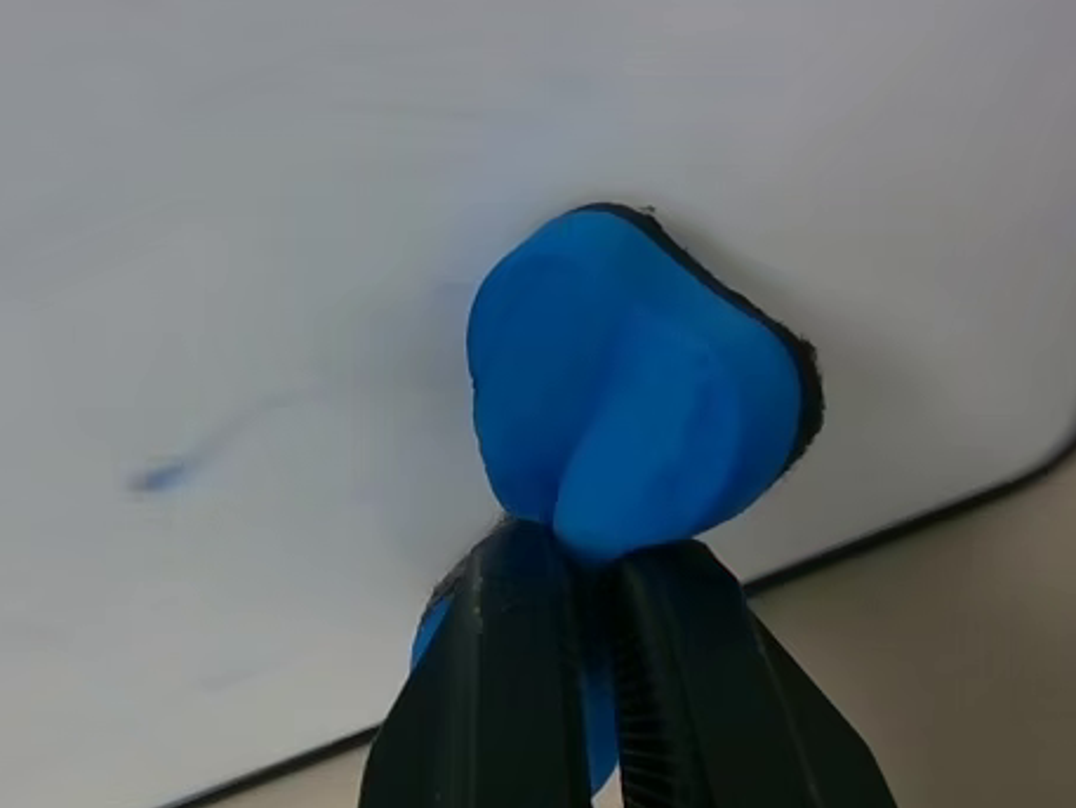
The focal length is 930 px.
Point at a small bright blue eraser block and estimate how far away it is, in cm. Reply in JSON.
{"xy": [625, 399], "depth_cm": 7.9}
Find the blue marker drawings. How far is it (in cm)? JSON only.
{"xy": [158, 477], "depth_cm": 9.9}
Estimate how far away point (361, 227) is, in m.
0.086
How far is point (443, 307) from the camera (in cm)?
9.3
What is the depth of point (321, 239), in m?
0.086
